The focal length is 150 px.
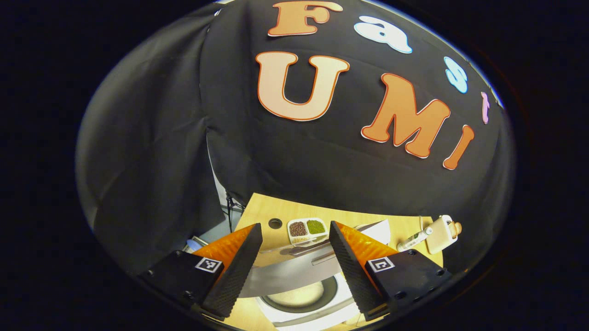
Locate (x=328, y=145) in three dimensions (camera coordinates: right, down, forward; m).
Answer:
(0.131, -0.092, 0.560)

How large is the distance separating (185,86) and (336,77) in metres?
0.561

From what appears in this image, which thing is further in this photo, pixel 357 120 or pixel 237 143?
pixel 237 143

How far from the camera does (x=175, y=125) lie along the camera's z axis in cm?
41.4

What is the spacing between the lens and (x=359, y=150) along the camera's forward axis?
0.540 meters

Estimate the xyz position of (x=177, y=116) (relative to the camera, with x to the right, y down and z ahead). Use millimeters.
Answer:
(-455, -222, 406)

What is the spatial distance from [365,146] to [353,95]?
0.225m

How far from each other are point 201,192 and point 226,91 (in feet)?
2.112

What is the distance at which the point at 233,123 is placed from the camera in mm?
587

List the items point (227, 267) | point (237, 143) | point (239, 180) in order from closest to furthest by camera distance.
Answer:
point (227, 267)
point (237, 143)
point (239, 180)

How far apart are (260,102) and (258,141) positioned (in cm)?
19.9

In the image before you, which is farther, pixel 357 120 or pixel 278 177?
pixel 278 177

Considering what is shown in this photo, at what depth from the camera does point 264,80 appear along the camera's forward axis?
449 mm

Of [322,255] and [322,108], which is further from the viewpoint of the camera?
[322,108]

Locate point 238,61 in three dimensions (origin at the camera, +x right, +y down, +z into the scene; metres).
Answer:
(-0.213, -0.447, 0.386)

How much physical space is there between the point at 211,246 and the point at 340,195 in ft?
2.252

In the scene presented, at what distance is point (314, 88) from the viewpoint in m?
0.442

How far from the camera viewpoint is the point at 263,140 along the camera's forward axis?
2.032 ft

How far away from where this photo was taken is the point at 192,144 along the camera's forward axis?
0.545m

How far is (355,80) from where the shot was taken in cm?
38.5

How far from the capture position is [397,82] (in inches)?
13.27

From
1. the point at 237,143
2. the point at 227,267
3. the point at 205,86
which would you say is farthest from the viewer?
the point at 237,143

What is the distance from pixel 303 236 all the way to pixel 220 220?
2.997ft
